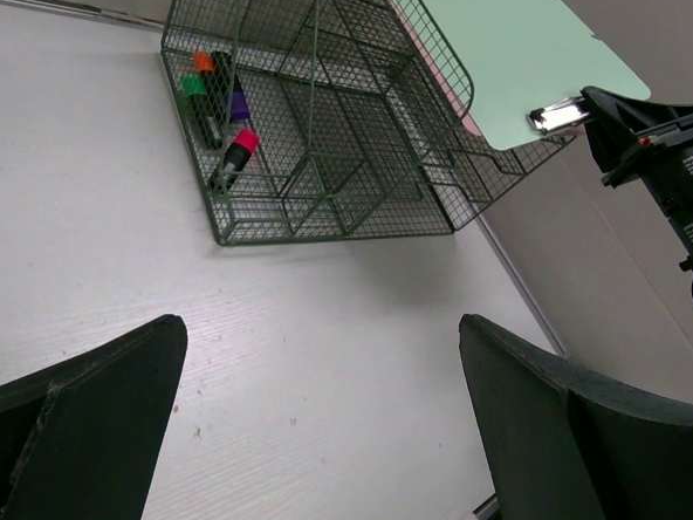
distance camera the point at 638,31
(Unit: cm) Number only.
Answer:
63
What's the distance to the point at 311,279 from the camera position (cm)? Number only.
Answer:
53
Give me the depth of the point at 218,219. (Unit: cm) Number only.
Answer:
50
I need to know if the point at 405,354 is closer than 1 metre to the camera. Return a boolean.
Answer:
true
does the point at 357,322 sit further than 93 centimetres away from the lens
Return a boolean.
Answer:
false
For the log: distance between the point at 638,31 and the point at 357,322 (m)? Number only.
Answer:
0.55
